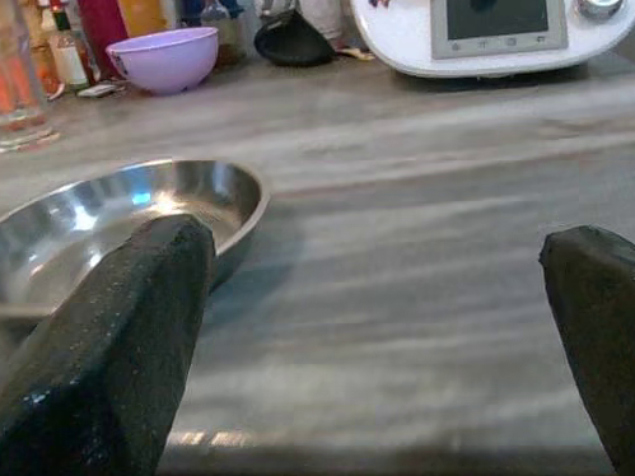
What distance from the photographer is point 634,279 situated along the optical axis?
0.073 m

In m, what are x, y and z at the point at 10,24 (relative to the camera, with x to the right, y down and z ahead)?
(-0.285, -0.198, 0.479)

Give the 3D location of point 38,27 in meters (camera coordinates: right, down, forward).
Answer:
(-0.401, -0.303, 0.741)

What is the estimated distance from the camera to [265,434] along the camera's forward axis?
0.180 meters

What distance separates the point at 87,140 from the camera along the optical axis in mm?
529

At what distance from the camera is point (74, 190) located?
1.037 feet

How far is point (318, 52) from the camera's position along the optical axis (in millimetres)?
676

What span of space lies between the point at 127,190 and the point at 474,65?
33.0cm

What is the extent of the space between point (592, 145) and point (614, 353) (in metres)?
0.311

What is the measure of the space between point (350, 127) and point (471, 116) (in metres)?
0.103

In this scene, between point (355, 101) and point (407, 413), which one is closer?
point (407, 413)

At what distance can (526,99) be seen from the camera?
1.459 feet

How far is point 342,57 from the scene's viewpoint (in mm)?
698

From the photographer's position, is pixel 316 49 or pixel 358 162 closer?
pixel 358 162

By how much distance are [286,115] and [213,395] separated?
356 mm

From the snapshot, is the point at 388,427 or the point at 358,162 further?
the point at 358,162

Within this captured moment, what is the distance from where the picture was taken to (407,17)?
494mm
